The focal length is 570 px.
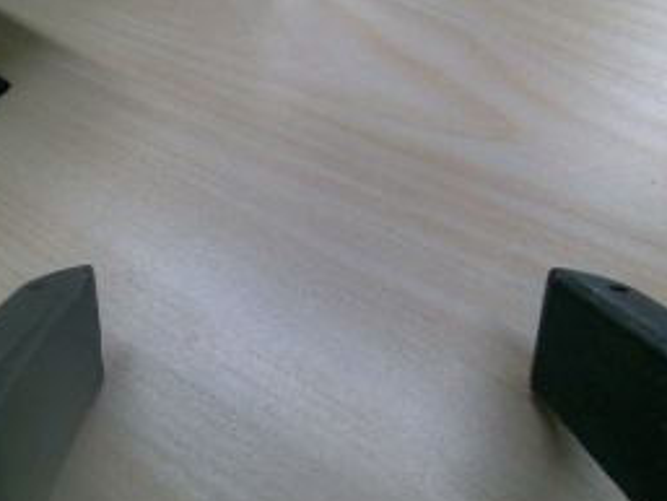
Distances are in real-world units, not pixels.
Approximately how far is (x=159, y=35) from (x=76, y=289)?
0.092 metres

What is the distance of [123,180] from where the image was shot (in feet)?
0.398

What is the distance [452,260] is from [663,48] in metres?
0.091

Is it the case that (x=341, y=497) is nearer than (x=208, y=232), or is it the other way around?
(x=341, y=497)

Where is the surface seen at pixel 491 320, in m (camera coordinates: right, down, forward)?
(0.030, 0.014, 0.113)

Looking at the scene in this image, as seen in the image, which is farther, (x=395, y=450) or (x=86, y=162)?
(x=86, y=162)

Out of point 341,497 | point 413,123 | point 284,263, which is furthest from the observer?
point 413,123

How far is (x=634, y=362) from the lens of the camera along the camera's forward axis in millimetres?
74

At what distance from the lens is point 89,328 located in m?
0.081

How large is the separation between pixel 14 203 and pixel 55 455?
0.219 feet

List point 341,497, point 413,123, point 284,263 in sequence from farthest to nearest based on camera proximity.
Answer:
point 413,123 → point 284,263 → point 341,497

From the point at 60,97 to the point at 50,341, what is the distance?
0.086 meters

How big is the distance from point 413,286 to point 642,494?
0.172 ft

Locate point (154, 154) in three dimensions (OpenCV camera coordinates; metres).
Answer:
(-0.041, -0.022, 0.126)

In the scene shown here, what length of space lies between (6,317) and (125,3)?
0.372 feet

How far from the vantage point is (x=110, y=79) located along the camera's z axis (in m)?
0.136

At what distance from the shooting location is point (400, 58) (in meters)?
0.148

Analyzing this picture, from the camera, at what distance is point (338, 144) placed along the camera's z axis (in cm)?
13.2

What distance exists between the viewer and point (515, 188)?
13.0cm

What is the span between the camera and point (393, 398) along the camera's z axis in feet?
0.338

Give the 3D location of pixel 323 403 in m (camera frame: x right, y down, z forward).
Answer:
(-0.002, 0.028, 0.101)

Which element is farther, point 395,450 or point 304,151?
point 304,151

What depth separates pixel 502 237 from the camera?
123 millimetres
